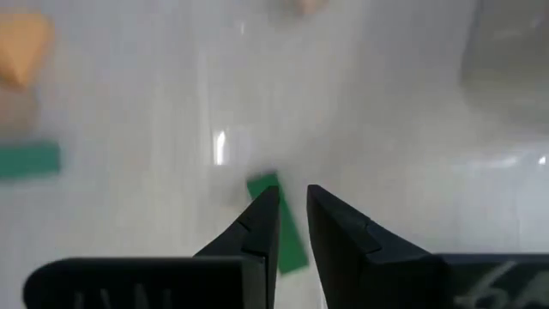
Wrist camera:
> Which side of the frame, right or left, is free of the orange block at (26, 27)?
Right
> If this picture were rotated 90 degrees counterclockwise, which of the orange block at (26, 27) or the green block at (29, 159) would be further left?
The orange block
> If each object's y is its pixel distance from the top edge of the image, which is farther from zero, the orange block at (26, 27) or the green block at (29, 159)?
The green block
